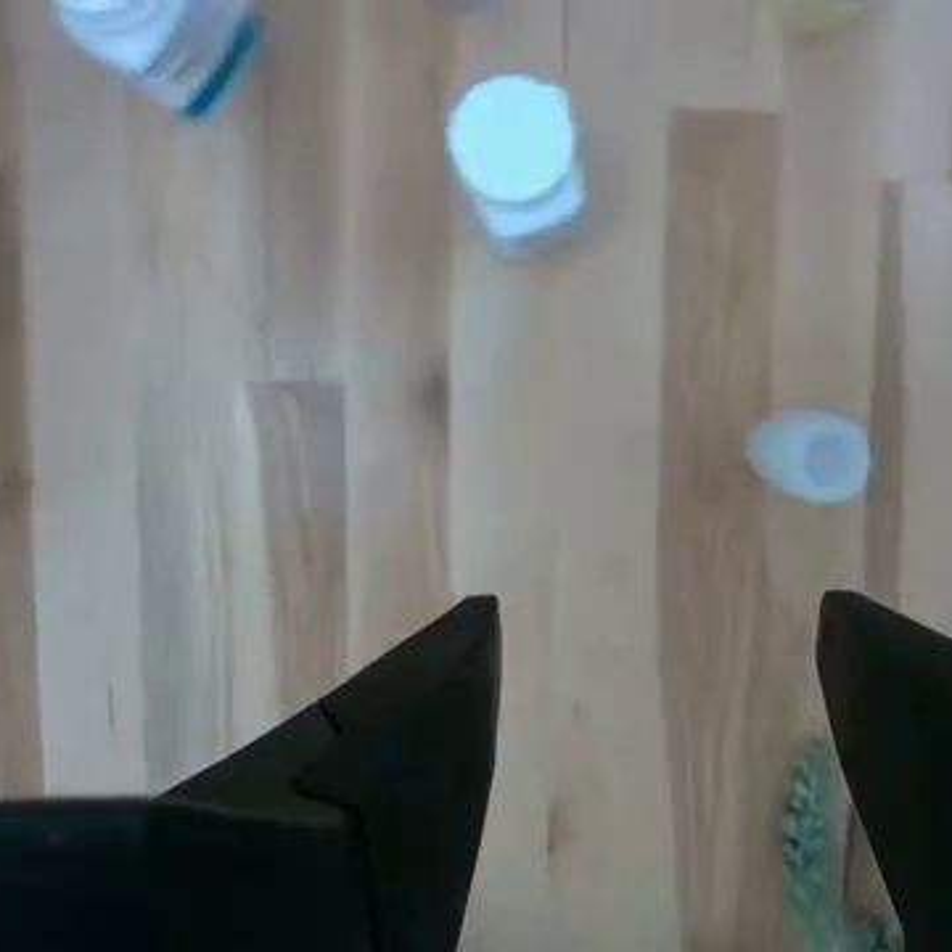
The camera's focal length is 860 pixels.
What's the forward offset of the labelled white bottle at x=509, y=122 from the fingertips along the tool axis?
Still 19.3 centimeters.
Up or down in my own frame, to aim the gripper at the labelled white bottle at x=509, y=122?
Go up.
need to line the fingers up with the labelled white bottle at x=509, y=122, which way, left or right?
Should be left.
